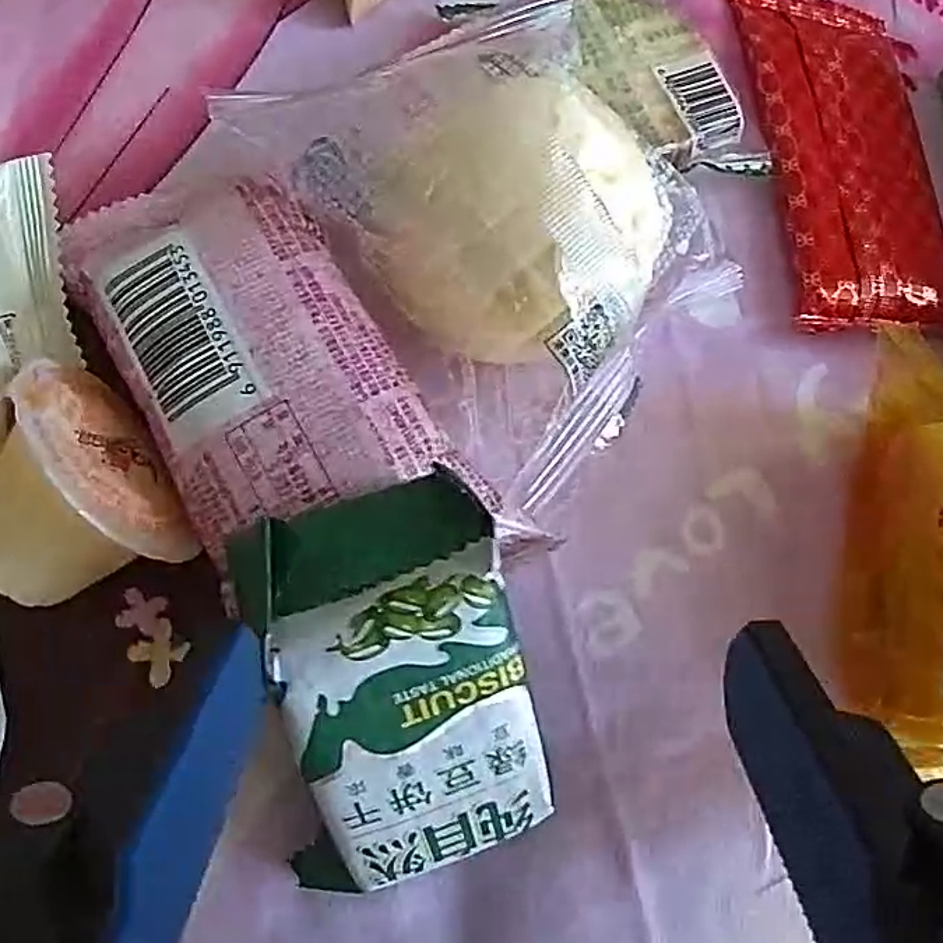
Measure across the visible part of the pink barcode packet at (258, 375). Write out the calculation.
True size ≈ 4.6 cm
Opposite edges: (150, 430), (371, 318)
Size in the image = √((371 - 150)² + (430 - 318)²) = 248 px
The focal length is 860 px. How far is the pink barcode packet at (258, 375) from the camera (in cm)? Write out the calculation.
Depth = focal length · true size / size in the image = 860 · 4.6 / 248 = 16.0 cm
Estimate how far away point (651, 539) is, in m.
0.183
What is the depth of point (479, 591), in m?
0.129
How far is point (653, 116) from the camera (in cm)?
19.6
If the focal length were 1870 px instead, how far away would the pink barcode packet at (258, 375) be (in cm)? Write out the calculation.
Depth = focal length · true size / size in the image = 1870 · 4.6 / 248 = 34.7 cm
